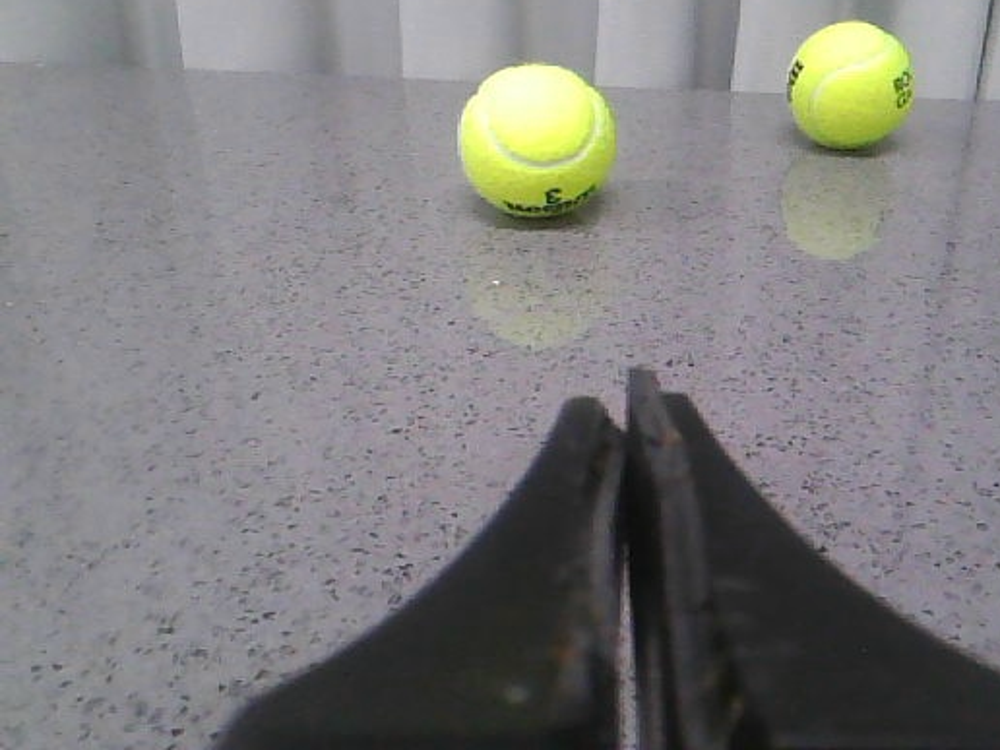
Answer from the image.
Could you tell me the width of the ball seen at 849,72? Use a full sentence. The ball seen at 849,72 is approximately 62mm in width.
